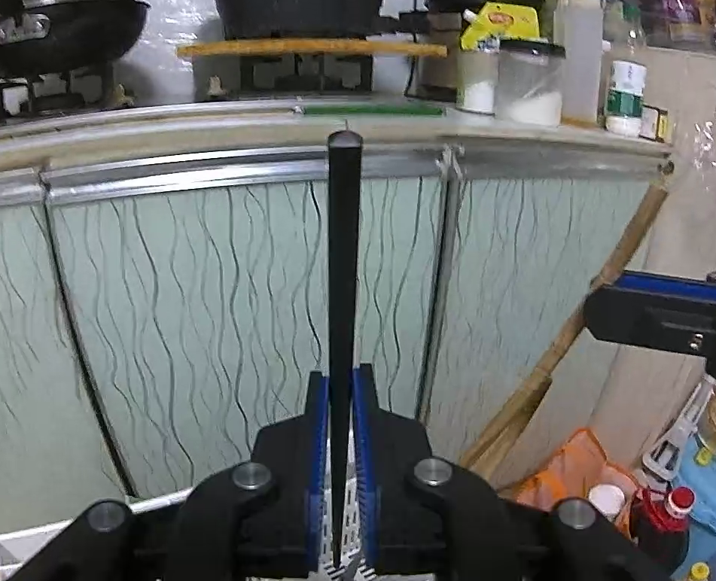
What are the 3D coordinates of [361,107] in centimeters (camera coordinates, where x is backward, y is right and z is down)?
(-53.6, 0.5, -22.4)

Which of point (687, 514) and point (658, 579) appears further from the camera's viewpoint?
point (687, 514)

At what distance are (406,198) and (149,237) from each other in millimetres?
289

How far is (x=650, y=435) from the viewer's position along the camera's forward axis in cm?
73.0

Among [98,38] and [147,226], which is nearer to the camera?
[147,226]

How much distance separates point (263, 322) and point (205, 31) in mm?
704

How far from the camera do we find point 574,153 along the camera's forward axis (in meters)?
0.56

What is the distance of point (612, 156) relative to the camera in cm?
58.5

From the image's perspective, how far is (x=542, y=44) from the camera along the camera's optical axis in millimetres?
538

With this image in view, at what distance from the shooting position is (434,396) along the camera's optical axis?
0.66 metres

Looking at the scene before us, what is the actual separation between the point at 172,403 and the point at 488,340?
44.1 cm

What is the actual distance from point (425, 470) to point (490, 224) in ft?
1.69

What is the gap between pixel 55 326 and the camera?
0.46 meters

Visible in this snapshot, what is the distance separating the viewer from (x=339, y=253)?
97 mm

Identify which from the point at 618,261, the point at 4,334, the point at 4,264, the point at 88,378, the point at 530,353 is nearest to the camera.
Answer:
the point at 618,261

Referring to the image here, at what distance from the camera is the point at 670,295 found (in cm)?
12.0

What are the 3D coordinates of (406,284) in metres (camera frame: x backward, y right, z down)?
(-0.574, 0.060, -0.007)

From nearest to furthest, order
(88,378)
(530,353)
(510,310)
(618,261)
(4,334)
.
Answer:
(618,261) → (4,334) → (88,378) → (510,310) → (530,353)

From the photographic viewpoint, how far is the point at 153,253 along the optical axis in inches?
18.17

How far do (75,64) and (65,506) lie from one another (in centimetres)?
69.9

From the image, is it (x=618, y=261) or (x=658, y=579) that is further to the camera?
(x=618, y=261)

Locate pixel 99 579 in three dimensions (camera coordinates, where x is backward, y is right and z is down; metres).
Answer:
(-0.050, -0.037, 0.043)

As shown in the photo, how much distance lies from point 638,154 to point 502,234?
0.29 meters
